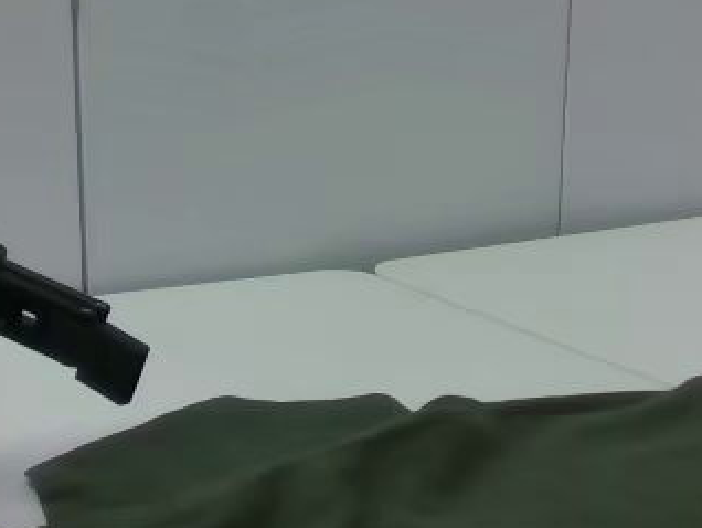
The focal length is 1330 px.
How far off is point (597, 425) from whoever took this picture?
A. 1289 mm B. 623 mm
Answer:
B. 623 mm
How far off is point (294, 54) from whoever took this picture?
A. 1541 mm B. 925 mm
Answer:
B. 925 mm
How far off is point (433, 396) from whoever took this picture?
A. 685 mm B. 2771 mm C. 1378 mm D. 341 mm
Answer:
A. 685 mm
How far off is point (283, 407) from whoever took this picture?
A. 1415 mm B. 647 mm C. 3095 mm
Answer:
B. 647 mm
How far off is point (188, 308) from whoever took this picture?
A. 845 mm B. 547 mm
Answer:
A. 845 mm
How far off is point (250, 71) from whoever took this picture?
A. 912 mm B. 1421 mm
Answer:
A. 912 mm
